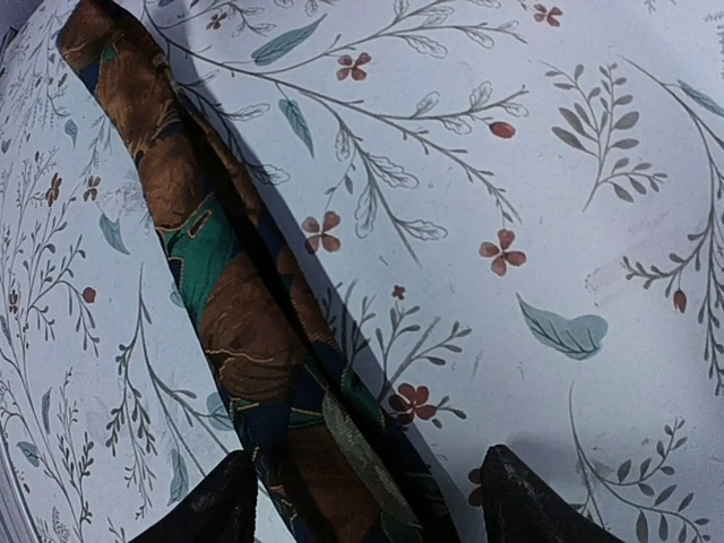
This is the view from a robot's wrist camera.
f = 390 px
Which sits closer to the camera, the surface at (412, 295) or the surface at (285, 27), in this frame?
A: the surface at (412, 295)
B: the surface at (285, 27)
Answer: A
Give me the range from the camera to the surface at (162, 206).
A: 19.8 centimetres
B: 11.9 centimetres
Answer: B
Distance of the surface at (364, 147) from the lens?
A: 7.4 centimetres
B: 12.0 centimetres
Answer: B
